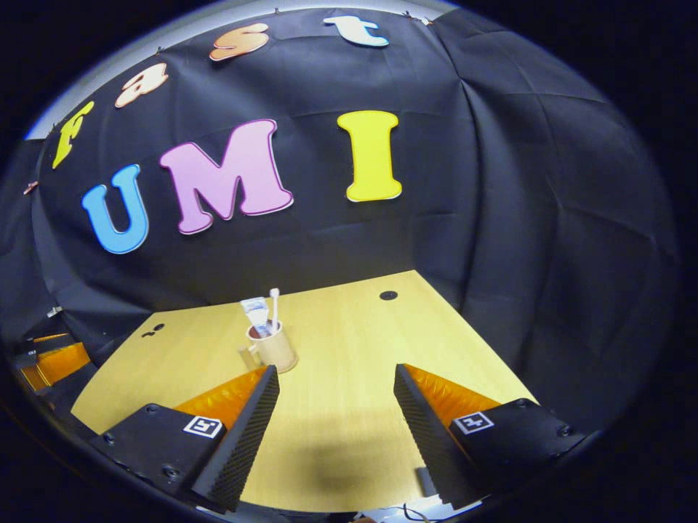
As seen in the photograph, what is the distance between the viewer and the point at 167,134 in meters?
0.419

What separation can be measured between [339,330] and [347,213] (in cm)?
37.4

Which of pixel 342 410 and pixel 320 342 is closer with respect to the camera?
pixel 342 410

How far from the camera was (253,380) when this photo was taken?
115 mm

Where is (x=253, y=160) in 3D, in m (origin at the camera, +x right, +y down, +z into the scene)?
(-0.250, -0.312, 0.537)

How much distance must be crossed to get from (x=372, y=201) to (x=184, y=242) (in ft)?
1.941

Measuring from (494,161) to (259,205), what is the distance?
0.763m

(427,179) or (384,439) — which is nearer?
(384,439)

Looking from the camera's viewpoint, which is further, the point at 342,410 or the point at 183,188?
the point at 183,188

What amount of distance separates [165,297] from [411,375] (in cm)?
92.1

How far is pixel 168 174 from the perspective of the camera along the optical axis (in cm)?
47.2

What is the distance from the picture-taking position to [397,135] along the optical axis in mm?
598

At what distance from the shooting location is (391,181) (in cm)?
65.5

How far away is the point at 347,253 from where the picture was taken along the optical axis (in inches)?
28.93

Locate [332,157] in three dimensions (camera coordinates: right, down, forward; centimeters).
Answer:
(-3.9, -32.9, 59.4)

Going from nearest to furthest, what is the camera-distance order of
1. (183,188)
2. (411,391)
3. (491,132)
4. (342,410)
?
(411,391) → (342,410) → (183,188) → (491,132)

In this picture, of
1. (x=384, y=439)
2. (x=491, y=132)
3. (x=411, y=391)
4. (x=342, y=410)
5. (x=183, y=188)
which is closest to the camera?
(x=411, y=391)

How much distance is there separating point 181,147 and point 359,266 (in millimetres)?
703

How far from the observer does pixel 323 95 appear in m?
0.507

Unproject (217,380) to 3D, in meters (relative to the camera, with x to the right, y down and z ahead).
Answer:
(-0.282, 0.297, 0.388)

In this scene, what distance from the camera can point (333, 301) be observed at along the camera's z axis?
2.282ft

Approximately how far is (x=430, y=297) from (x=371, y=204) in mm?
351

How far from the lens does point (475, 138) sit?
0.638 metres
